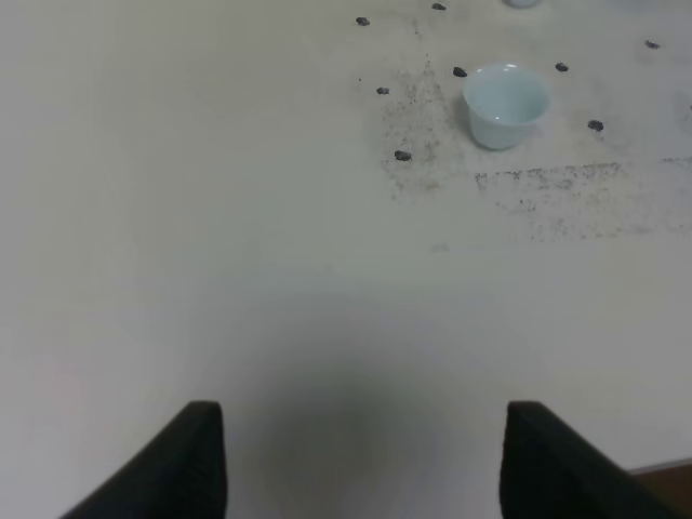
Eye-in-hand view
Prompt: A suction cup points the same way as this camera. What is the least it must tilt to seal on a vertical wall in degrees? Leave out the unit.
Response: 56

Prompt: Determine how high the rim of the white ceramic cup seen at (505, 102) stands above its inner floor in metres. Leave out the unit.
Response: 0.027

